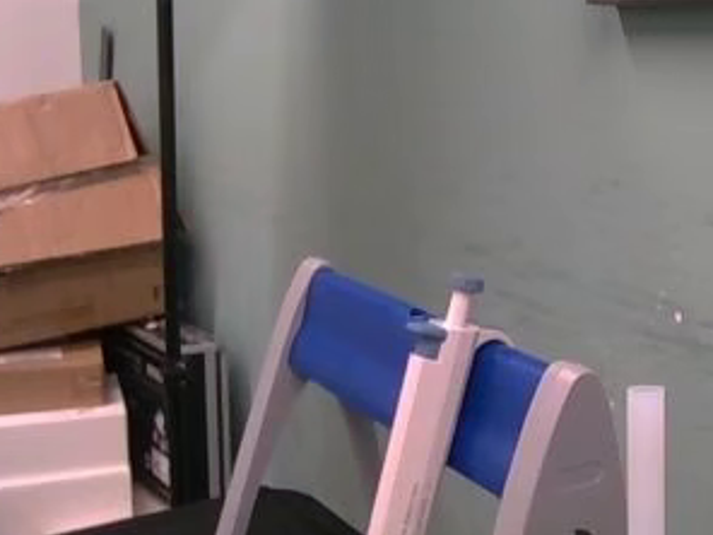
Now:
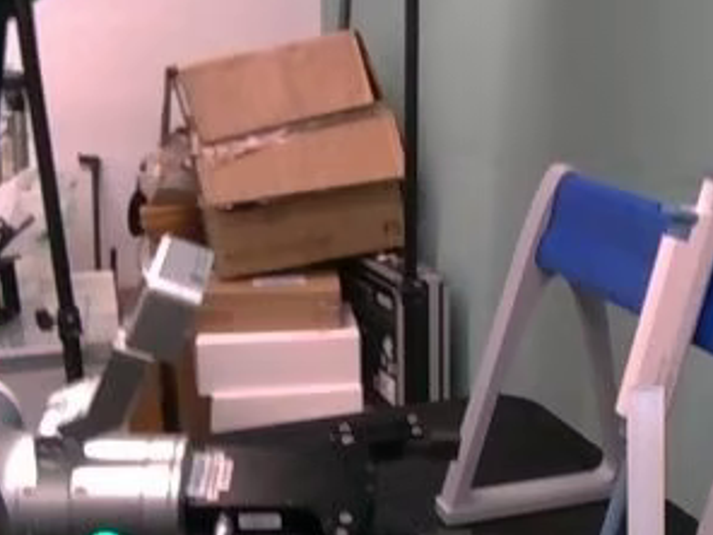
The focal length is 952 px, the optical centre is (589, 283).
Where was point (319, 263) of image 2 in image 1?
[78, 334]
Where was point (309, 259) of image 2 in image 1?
[66, 329]
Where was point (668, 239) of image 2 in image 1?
[416, 358]
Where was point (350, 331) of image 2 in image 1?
[115, 407]
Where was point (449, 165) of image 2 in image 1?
[222, 225]
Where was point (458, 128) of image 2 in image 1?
[232, 187]
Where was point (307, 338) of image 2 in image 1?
[62, 419]
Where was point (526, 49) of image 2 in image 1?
[300, 107]
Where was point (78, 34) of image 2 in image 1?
out of view
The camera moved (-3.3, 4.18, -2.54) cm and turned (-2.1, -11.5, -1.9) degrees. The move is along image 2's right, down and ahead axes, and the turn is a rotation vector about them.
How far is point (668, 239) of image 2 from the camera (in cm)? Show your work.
Match in image 1: (416, 358)
Lens distortion: small
Corrected for the turn = (416, 358) rotated by (2.1, 11.5, 1.9) degrees = (607, 319)
Disparity in y = 319 - 239 = 80 px
Pixels from centre = 319 - 283 = 36 px
Depth = (focal length * move down - pixels from centre * move ahead) / disparity = (952 * 4.18 - 36 * (-2.54)) / 80 = (3979.36 - (-91.44)) / 80 = 4070.8 / 80 = 50.9 cm
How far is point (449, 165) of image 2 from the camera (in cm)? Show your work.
Match in image 1: (222, 225)
Lens distortion: small
Corrected for the turn = (222, 225) rotated by (2.1, 11.5, 1.9) degrees = (430, 185)
Disparity in y = 185 - 165 = 20 px
Pixels from centre = 185 - 283 = -98 px
Depth = (focal length * move down - pixels from centre * move ahead) / disparity = (952 * 4.18 - (-98) * (-2.54)) / 20 = (3979.36 - 248.92) / 20 = 3730.44 / 20 = 186.5 cm
